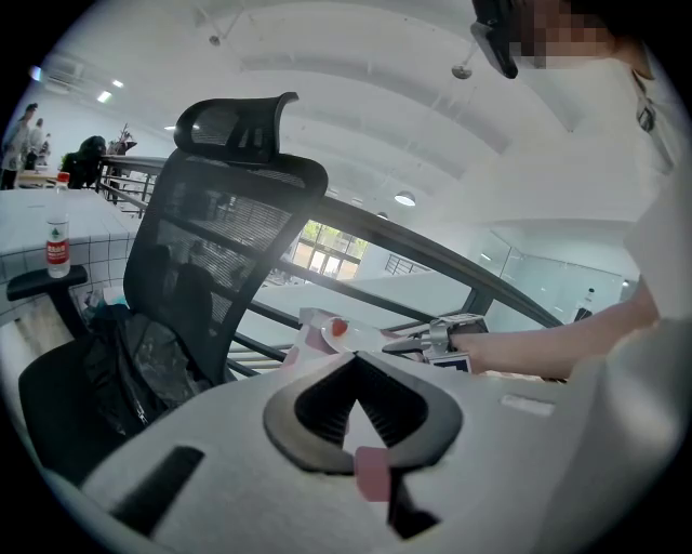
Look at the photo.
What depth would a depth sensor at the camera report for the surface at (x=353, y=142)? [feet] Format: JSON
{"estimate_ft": 12.5}
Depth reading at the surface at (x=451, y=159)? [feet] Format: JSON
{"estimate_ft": 10.4}
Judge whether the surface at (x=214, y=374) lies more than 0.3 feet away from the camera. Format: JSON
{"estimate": true}
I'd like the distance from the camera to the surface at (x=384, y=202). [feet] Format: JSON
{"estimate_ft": 20.6}
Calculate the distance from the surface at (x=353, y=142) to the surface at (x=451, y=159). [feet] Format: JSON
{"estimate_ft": 8.7}
